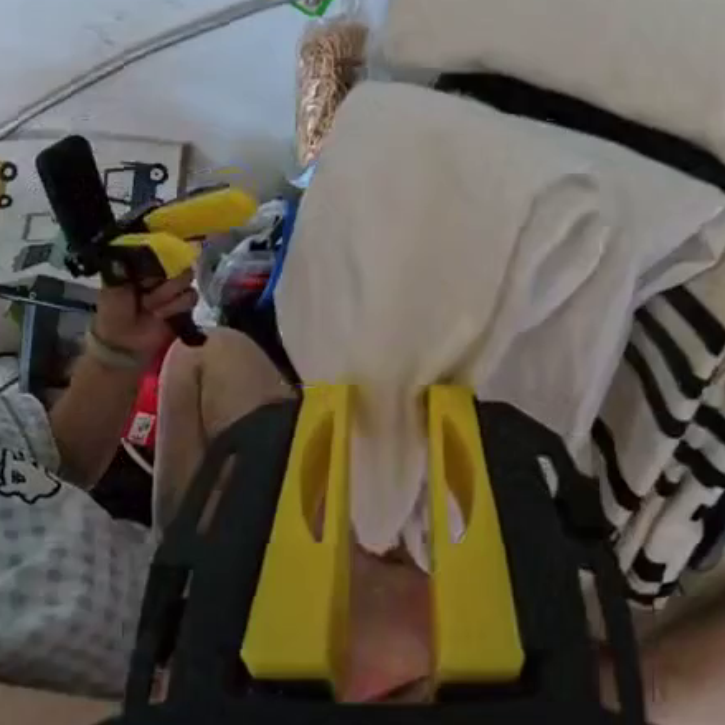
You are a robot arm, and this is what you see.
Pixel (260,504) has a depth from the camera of 81 millimeters.
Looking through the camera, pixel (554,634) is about 57 millimeters away.
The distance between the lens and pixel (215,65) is 1055 millimeters.
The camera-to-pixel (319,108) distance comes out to 859 millimeters.
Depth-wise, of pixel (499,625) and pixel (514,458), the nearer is pixel (499,625).
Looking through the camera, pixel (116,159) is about 1079 millimeters away.
